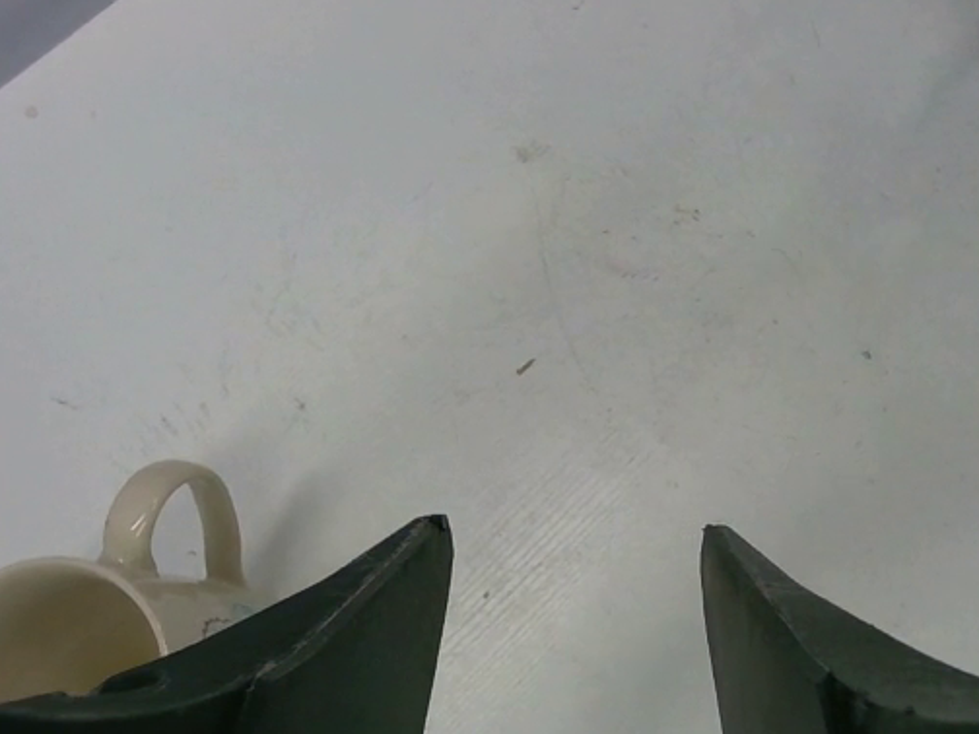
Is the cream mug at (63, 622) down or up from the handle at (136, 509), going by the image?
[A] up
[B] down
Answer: B
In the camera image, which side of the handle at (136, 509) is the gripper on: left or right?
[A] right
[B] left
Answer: A
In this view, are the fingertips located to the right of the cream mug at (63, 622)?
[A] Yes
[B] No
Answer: A
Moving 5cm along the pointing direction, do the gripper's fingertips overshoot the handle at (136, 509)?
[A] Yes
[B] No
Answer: B
